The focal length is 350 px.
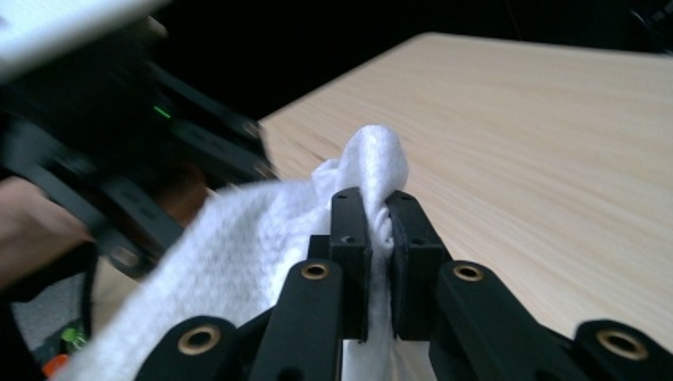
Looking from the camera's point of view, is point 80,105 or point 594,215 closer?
point 80,105

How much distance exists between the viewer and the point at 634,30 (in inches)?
49.76

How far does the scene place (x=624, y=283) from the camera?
0.656 ft

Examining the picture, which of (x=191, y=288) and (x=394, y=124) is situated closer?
(x=191, y=288)

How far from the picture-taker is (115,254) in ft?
0.419

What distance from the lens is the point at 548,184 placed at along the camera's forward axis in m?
0.272

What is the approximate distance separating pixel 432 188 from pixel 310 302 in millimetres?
262

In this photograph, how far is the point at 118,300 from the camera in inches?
11.92

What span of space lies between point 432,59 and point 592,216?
0.353 m

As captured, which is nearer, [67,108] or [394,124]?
[67,108]

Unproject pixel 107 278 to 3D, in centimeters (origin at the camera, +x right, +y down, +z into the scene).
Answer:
(-22.1, 8.5, 33.1)

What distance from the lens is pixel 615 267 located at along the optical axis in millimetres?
208

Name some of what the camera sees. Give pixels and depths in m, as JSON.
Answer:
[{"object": "white wipe", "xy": [238, 262], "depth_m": 0.106}]

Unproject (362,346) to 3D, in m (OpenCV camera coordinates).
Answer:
(0.006, 0.037, 0.082)

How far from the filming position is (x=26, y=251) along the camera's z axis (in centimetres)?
21.4

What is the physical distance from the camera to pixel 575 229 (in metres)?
0.235

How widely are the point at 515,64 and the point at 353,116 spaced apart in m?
0.216

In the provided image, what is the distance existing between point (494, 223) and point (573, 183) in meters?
0.072
